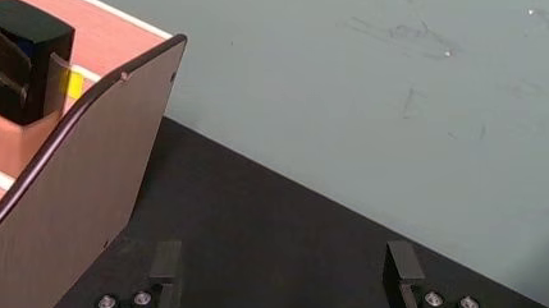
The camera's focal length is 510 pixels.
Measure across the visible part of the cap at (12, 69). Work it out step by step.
Actual size ≈ 4.9 cm
Opposite edges: (6, 117), (21, 0)
Size in the image = √((21 - 6)² + (117 - 0)²) = 118 px
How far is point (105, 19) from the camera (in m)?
0.273
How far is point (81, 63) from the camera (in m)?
0.287
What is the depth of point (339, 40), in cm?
41.0
